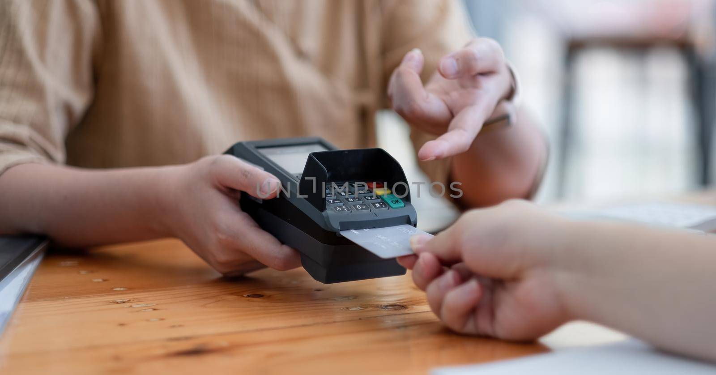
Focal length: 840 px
Could you tell me whether the credit card payment terminal at column 329, row 203 would fit into a gap 58mm wide?
A: Yes
B: No
B
Measure how far the white credit card at column 385, row 240 and the credit card payment terminal at column 329, row 203 are from each other.
A: 202mm
B: 54mm
C: 28mm
D: 105mm
B
Give the depth of the white credit card at column 385, row 240 relative to the camera.
A: 3836mm
B: 1099mm
C: 2053mm
D: 588mm
D
